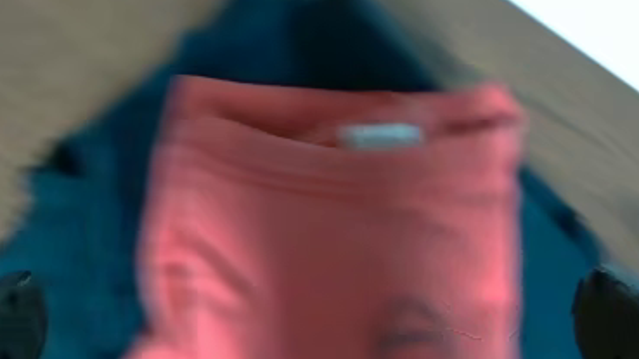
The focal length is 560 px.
### Is the navy cloth at pixel (286, 39) leftward or rightward of the gripper?
left

### Distance the end effector must still advance to draw level with the navy cloth at pixel (286, 39)? [millimetres] Digits only.
305

